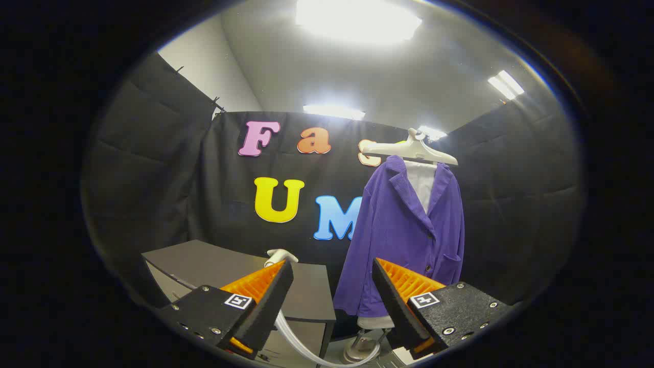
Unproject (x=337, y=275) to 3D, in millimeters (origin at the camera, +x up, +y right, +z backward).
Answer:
(-594, 38, -900)

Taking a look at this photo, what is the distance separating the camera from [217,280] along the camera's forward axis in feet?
0.883

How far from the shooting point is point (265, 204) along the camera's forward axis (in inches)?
37.91

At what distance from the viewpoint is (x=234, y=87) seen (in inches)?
60.40

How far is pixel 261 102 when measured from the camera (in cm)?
258.9

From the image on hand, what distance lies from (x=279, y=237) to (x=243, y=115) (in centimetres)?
107.5

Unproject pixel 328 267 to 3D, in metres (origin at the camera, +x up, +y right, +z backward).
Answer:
(-0.526, -0.021, -0.911)

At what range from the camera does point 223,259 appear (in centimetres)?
39.7

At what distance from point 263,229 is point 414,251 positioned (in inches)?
32.25

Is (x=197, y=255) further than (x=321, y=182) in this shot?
No

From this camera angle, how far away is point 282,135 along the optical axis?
42.90 inches

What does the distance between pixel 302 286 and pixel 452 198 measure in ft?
1.799

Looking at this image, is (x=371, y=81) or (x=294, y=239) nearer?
(x=294, y=239)

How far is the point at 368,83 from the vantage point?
2045mm

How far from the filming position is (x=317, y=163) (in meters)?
1.079

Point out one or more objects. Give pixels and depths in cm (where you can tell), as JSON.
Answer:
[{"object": "white inner garment", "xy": [422, 183], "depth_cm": 48.4}, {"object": "grey cabinet", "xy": [214, 266], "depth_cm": 33.9}, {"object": "purple corduroy jacket", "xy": [403, 235], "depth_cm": 43.4}, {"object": "white hanger", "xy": [411, 149]}]

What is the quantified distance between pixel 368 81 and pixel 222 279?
2.866 m

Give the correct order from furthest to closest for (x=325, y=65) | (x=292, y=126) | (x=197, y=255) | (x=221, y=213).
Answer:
(x=325, y=65) → (x=292, y=126) → (x=221, y=213) → (x=197, y=255)
